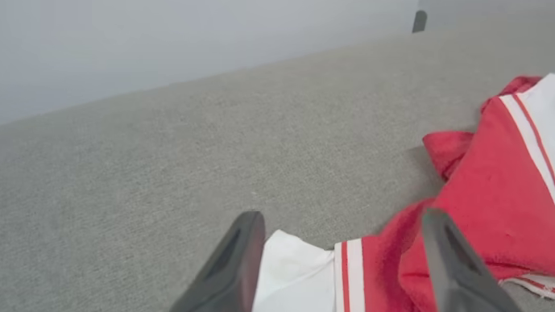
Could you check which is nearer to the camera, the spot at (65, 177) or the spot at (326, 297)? The spot at (326, 297)
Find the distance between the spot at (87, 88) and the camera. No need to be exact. About 626mm
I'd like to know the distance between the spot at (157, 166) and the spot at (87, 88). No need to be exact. About 348mm
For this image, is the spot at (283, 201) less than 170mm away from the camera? No
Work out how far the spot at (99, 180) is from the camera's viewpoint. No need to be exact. About 338mm
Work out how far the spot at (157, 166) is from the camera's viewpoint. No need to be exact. About 346mm
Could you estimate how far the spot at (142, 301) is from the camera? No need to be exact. About 263mm
